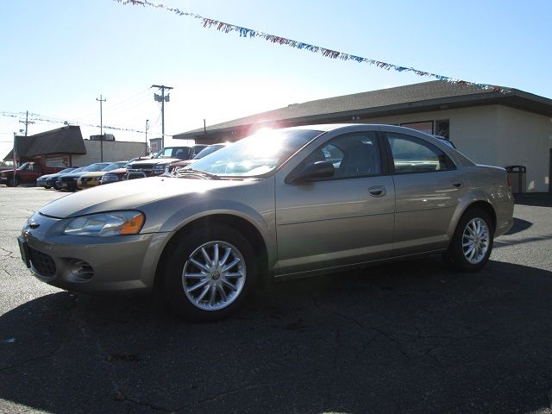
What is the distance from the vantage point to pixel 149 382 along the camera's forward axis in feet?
8.74

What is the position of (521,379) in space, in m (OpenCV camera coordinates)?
(1.44, 1.01, 2.79)

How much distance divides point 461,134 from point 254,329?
16.4 meters

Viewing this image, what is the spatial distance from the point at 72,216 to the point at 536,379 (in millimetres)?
3204

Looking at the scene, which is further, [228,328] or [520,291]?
[520,291]

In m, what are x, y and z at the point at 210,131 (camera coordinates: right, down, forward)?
(-4.06, -4.64, 29.19)

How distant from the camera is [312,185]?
13.2 ft

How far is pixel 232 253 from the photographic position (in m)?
3.68

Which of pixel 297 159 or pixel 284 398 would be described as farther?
pixel 297 159

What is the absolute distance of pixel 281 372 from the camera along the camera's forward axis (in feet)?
9.28

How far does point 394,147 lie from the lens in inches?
185

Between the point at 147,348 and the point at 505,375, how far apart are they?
2.23 metres

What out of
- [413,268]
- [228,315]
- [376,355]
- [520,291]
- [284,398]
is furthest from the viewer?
[413,268]

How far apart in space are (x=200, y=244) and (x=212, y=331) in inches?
25.0

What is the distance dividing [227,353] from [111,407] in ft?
2.79

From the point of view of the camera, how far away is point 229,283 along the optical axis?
3686 mm

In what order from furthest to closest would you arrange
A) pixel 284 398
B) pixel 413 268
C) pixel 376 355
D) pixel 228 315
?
pixel 413 268 > pixel 228 315 > pixel 376 355 > pixel 284 398

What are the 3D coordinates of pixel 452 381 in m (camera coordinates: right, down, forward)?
(1.02, 1.01, 2.75)

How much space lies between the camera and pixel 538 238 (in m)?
7.49

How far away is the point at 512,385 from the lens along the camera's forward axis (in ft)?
8.91

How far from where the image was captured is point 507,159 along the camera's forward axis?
703 inches

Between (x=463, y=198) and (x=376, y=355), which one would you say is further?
(x=463, y=198)

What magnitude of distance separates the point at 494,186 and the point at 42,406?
4922mm
